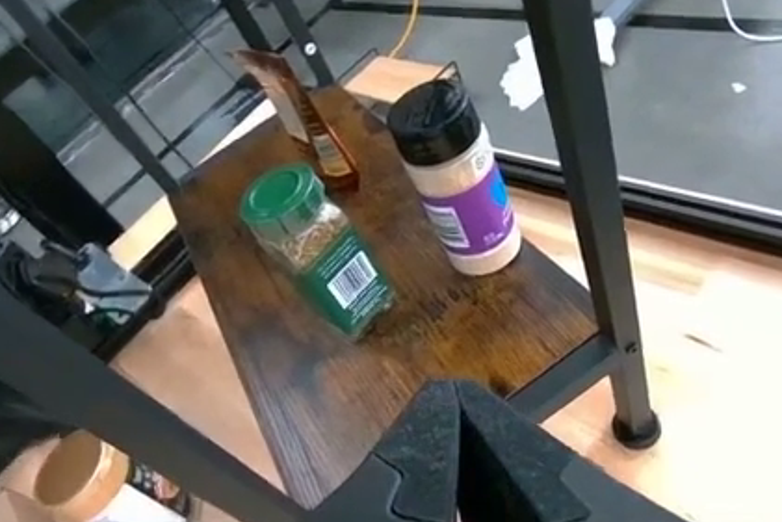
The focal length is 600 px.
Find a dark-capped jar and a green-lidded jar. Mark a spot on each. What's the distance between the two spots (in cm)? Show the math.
Dark-capped jar: pixel (456, 158), depth: about 31.2 cm
Green-lidded jar: pixel (312, 242), depth: about 33.1 cm
Difference across the image: about 8.7 cm
Depth difference = 33.1 - 31.2 = 1.9 cm
Distance = sqrt(difference across the image^2 + depth difference^2) = sqrt(8.7^2 + 1.9^2) = 8.9 cm
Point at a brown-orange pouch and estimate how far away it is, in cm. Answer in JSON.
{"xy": [303, 114], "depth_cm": 43.6}
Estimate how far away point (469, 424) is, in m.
0.086
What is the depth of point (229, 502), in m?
0.251
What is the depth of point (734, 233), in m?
0.443
